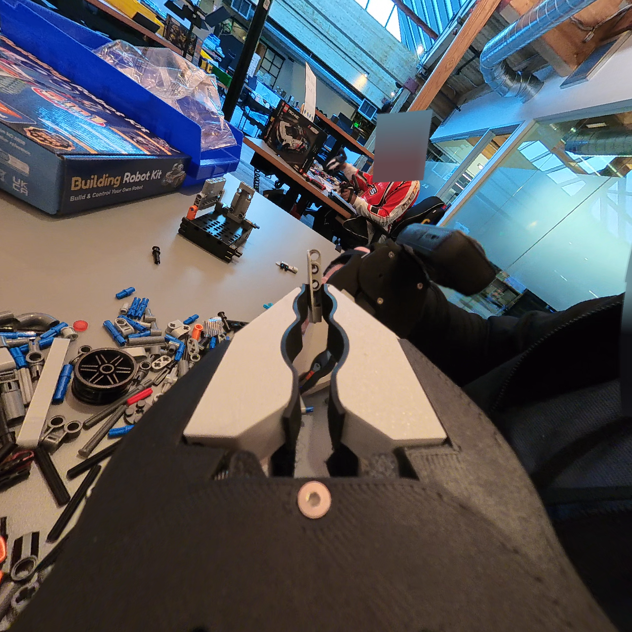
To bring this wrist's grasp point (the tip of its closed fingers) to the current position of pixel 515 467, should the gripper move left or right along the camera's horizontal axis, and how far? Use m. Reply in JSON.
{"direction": "right", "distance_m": 0.043}

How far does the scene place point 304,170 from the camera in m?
1.62

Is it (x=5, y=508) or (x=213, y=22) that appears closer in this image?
(x=5, y=508)

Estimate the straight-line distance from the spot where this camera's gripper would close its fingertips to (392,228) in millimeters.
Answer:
1920

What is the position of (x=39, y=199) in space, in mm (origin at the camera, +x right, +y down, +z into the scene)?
(-250, -105, 240)

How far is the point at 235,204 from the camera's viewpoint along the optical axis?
399 millimetres

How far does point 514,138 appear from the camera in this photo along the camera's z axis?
339.1cm

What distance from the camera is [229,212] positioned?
405 millimetres

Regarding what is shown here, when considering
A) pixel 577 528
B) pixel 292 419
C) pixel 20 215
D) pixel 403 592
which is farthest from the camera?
pixel 20 215

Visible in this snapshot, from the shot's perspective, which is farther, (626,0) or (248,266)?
(626,0)

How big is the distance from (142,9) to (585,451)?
305.5cm

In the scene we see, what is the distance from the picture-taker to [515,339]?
1.129 ft

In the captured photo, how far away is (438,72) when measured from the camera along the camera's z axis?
10.166 ft

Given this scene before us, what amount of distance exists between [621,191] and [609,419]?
273.8 centimetres

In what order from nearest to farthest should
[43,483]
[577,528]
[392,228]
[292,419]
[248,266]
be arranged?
[292,419]
[43,483]
[577,528]
[248,266]
[392,228]

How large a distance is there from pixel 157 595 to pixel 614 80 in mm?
4220

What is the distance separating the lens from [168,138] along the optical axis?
406mm

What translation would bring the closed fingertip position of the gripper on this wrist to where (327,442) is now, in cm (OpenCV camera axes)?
(1.0, 12.9, 8.8)

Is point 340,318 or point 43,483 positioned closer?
point 340,318

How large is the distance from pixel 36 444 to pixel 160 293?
15.1cm

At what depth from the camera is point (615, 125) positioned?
3.01m

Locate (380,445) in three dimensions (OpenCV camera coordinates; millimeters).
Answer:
(15, 31, 64)

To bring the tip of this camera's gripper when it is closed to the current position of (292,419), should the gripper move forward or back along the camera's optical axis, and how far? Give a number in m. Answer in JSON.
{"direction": "back", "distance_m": 0.080}

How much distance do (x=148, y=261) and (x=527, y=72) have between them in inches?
212.56

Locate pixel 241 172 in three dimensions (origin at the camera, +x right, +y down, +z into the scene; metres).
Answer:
(-0.963, -1.844, 3.411)

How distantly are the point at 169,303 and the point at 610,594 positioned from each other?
1.236ft

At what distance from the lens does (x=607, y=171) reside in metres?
3.12
